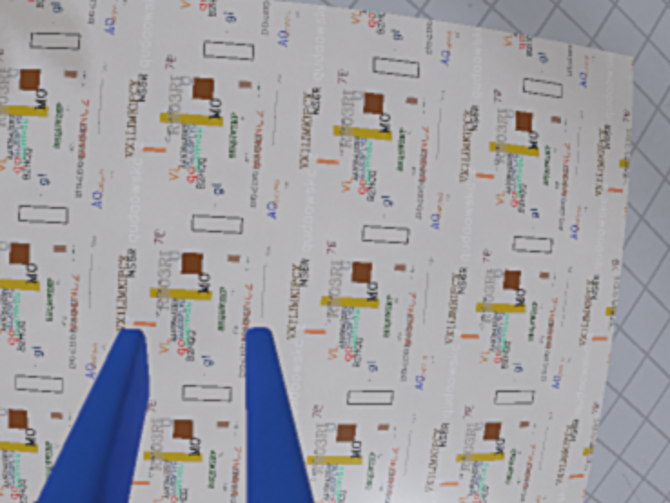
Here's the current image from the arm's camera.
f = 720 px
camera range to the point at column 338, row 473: 247 mm
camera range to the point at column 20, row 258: 216 mm
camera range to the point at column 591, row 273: 262 mm
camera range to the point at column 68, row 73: 213 mm
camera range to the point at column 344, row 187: 237 mm
